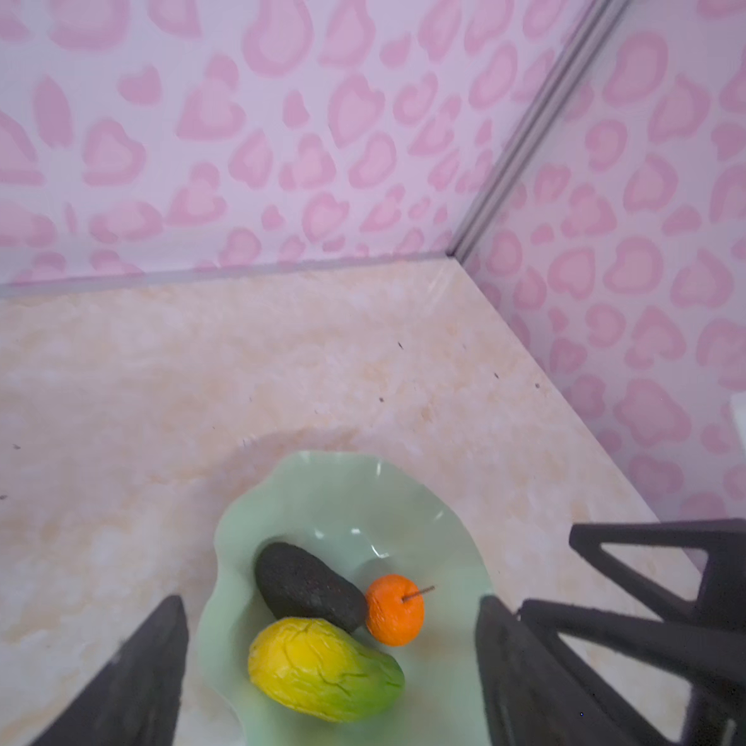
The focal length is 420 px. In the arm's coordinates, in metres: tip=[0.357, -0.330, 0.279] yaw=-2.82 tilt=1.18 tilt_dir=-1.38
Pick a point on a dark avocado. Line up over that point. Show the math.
Dark avocado: pixel (303, 589)
Going straight down, the gripper lands at: (206, 714)
Error right in the picture ≈ 0.053 m
Error up in the picture ≈ 0.067 m
Picture right, in the arm's axes = (cos(yaw), sin(yaw)) = (cos(-2.82), sin(-2.82)) = (-0.949, -0.316)
Picture up, in the arm's axes = (-sin(yaw), cos(yaw)) = (0.316, -0.949)
Move = error right × picture right + error up × picture up = 0.053 × (-0.949, -0.316) + 0.067 × (0.316, -0.949) = (-0.029, -0.080) m
Target = tip + move = (0.357, -0.330) + (-0.029, -0.080) = (0.328, -0.410) m
Distance to move = √((-0.029)² + (-0.080)²) = 0.085 m
Already lined up (within 0.02 m)? 0.085 ≥ 0.02, so no
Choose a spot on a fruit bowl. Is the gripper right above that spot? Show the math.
Fruit bowl: pixel (337, 502)
Going straight down, the gripper lands at: (206, 714)
Error right in the picture ≈ 0.086 m
Error up in the picture ≈ 0.141 m
Picture right, in the arm's axes = (cos(yaw), sin(yaw)) = (cos(-2.82), sin(-2.82)) = (-0.949, -0.316)
Picture up, in the arm's axes = (-sin(yaw), cos(yaw)) = (0.316, -0.949)
Move = error right × picture right + error up × picture up = 0.086 × (-0.949, -0.316) + 0.141 × (0.316, -0.949) = (-0.037, -0.161) m
Target = tip + move = (0.357, -0.330) + (-0.037, -0.161) = (0.320, -0.491) m
Distance to move = √((-0.037)² + (-0.161)²) = 0.165 m
Lined up (within 0.02 m)? 0.165 ≥ 0.02, so no
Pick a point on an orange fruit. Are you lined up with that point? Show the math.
Orange fruit: pixel (396, 610)
Going straight down, the gripper lands at: (206, 714)
Error right in the picture ≈ 0.129 m
Error up in the picture ≈ 0.059 m
Picture right, in the arm's axes = (cos(yaw), sin(yaw)) = (cos(-2.82), sin(-2.82)) = (-0.949, -0.316)
Picture up, in the arm's axes = (-sin(yaw), cos(yaw)) = (0.316, -0.949)
Move = error right × picture right + error up × picture up = 0.129 × (-0.949, -0.316) + 0.059 × (0.316, -0.949) = (-0.104, -0.097) m
Target = tip + move = (0.357, -0.330) + (-0.104, -0.097) = (0.253, -0.427) m
Distance to move = √((-0.104)² + (-0.097)²) = 0.142 m
Lined up (within 0.02 m)? 0.142 ≥ 0.02, so no
